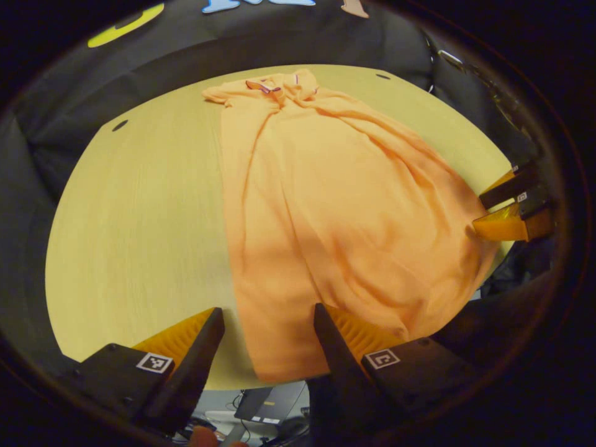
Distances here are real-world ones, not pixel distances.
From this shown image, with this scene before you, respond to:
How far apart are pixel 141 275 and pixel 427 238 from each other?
289 mm

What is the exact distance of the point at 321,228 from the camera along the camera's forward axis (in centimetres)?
17.1

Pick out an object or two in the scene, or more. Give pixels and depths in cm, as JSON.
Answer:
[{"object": "pale wood-grain desk", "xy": [142, 236], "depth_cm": 16.4}]

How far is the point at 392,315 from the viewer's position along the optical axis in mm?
136

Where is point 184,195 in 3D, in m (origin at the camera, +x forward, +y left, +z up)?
(0.191, 0.124, 0.036)

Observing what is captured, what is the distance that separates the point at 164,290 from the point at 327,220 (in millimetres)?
165

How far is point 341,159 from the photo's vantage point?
0.701 feet

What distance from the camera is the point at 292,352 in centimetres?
12.4

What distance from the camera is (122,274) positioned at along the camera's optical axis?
0.462 ft

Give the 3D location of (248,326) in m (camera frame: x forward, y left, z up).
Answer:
(0.132, 0.035, -0.092)

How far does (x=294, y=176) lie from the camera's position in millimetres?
199

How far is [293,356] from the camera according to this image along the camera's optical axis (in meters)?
0.122

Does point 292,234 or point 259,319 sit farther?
point 292,234

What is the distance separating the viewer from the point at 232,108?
27.3cm

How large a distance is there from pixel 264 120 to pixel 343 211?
0.191 metres

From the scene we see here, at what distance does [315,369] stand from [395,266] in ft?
0.384

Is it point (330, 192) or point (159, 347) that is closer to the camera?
point (159, 347)

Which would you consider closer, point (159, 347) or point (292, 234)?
point (159, 347)
